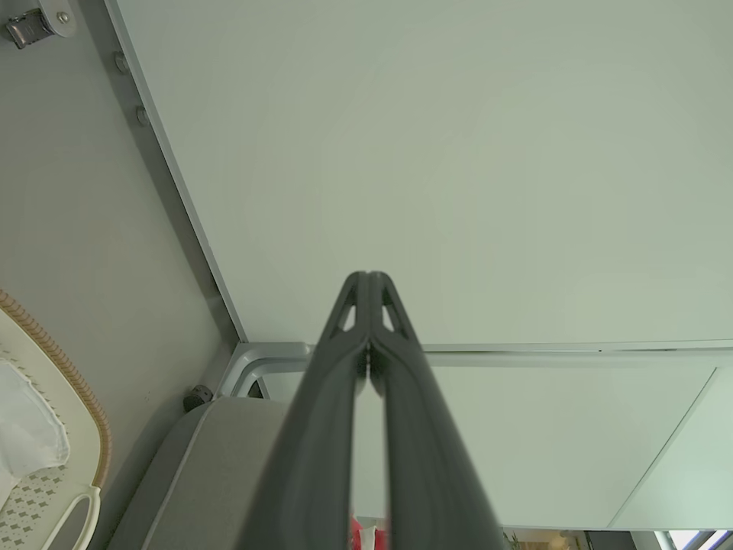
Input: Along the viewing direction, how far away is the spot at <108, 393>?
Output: 23.4 inches
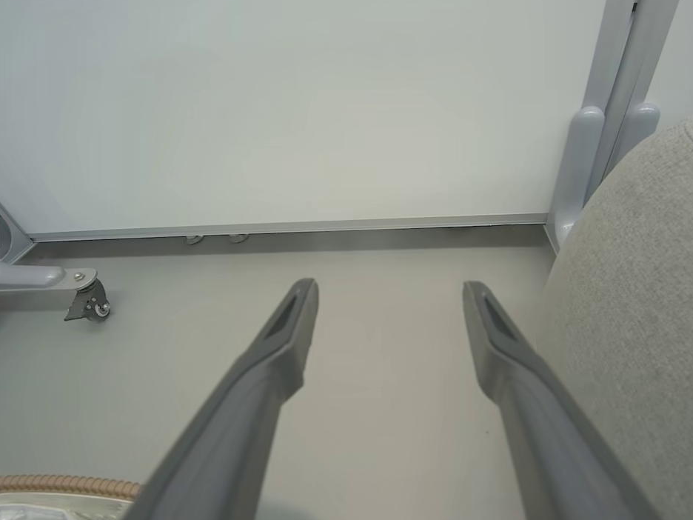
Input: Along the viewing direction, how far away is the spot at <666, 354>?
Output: 5.8 inches
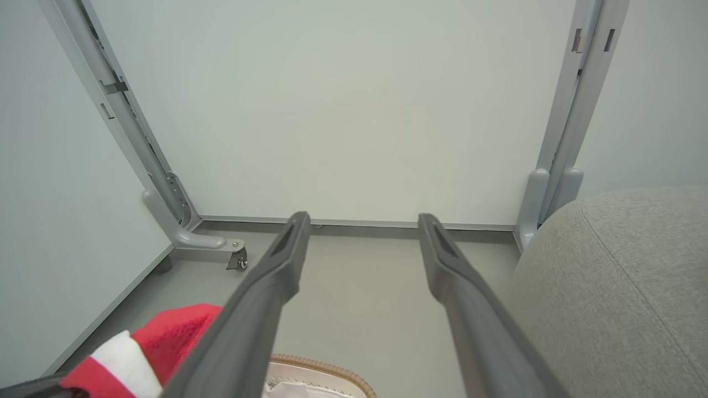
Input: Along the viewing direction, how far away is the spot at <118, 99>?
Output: 24.1 inches
